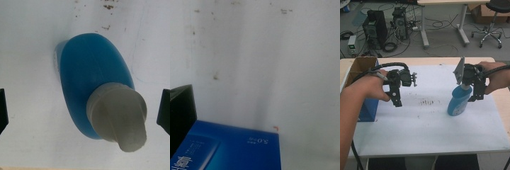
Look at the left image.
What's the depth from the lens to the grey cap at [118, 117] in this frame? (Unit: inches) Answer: ~3.0 inches.
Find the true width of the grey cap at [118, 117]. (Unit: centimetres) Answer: ~3.3 centimetres.
